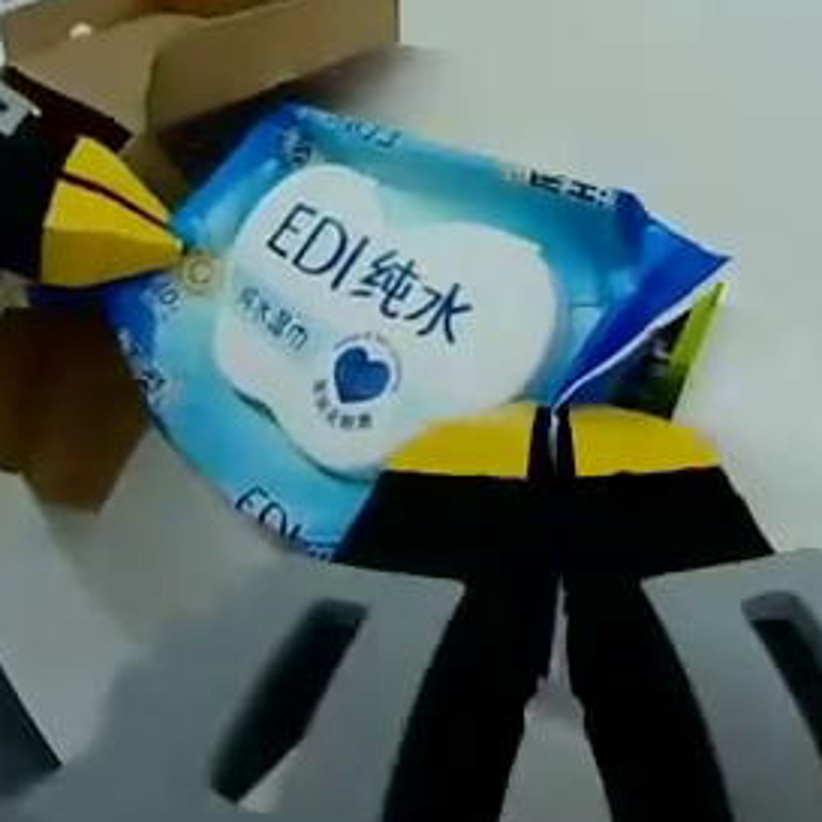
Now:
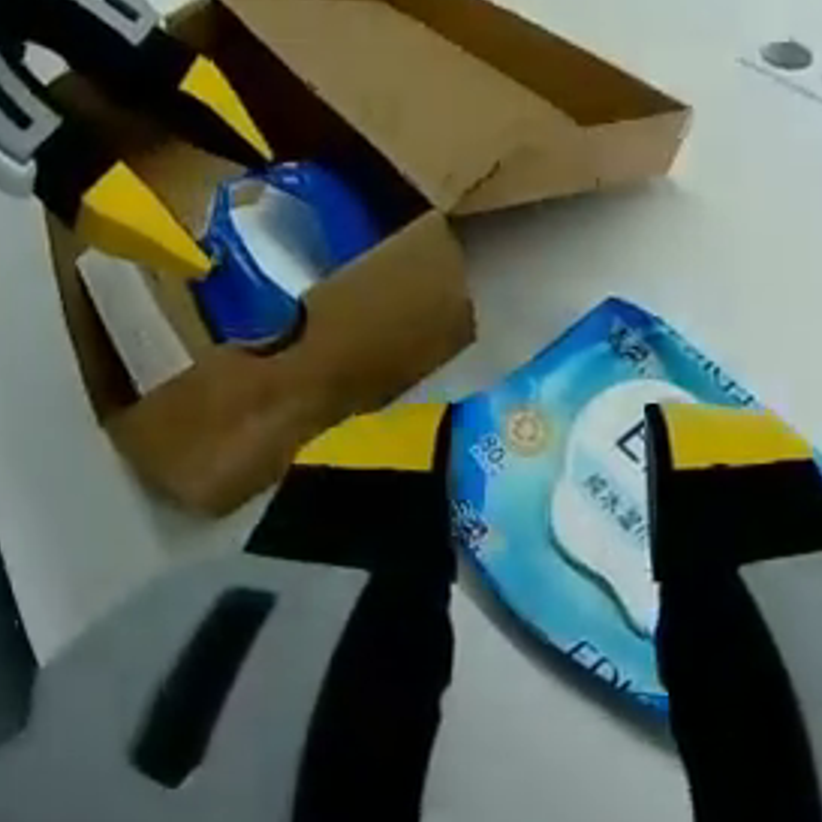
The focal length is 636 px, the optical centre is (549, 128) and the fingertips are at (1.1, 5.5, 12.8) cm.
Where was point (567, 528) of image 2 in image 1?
[227, 355]
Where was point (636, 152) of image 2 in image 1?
[332, 24]
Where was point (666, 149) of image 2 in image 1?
[383, 18]
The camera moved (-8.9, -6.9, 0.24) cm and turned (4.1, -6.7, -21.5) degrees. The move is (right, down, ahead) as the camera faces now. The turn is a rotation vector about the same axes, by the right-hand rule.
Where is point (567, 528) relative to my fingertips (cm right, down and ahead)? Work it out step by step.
Match in image 1: (227, 355)
Lens distortion: too large to triangulate
Depth by eye ≈ 18.1 cm
Right of the camera ≈ 0.6 cm
Down from the camera ≈ 13.3 cm
From the fingertips = (right, down, depth) - fingertips = (0.6, 13.3, 18.1) - (1.1, 5.5, 12.8) = (-0.5, 7.8, 5.3) cm
Between the fingers? no
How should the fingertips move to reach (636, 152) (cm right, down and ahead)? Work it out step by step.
Match in image 1: (332, 24)
Lens distortion: small
Without the rotation = (332, 24) rotated by (-4.1, 6.7, 21.5) degrees = (455, 16)
Parallax in x = 455 - 636 = -181 px
Pixels from centre = 455 - 549 = -94 px
Depth = (focal length × move right - pixels from centre × move ahead) / parallax = (636 × (-8.9) - (-94) × 0.24) / (-181) = (-5660.4 - (-22.56)) / (-181) = -5637.84 / (-181) = 31.1 cm
Right of the camera = (x - centre x) × depth / focal length = (636 - 549) × 31.1 / 636 = 4.3 cm
Down from the camera = (y - centre y) × depth / focal length = (152 - 128) × 31.1 / 636 = 1.2 cm
From the fingertips = (right, down, depth) - fingertips = (4.3, 1.2, 31.1) - (1.1, 5.5, 12.8) = (3.2, -4.3, 18.3) cm
Between the fingers? no
